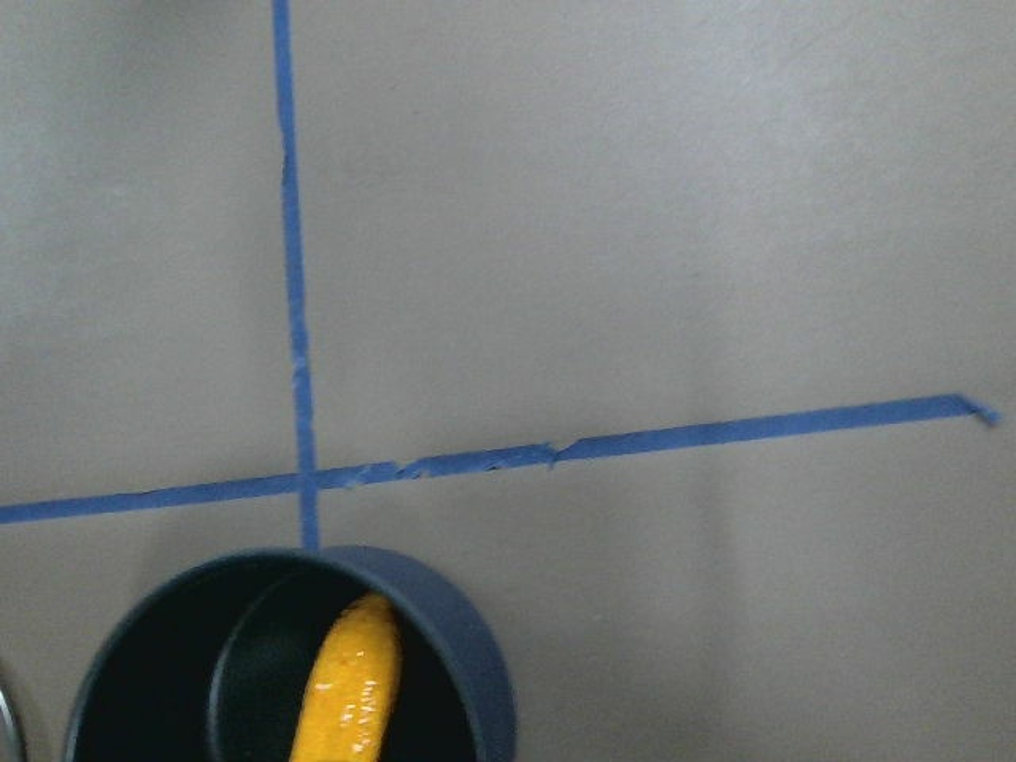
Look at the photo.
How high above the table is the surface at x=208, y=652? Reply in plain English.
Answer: It's 1.6 cm up.
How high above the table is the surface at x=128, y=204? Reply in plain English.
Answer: It's 0.0 cm up.
